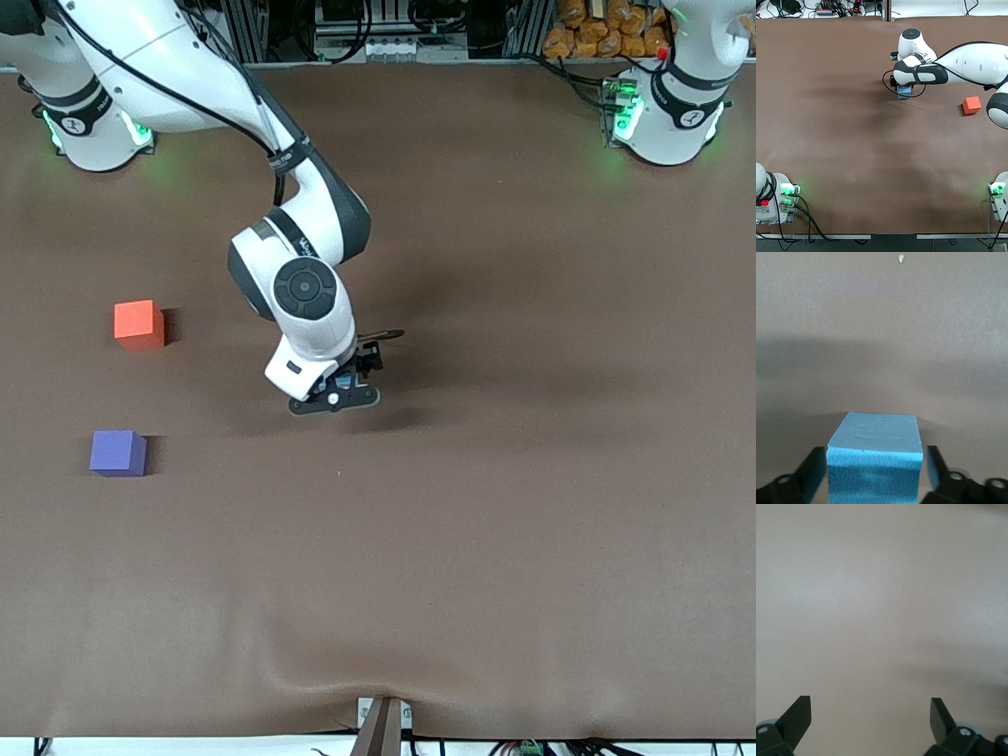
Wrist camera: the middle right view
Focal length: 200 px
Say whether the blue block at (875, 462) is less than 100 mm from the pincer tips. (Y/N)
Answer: Y.
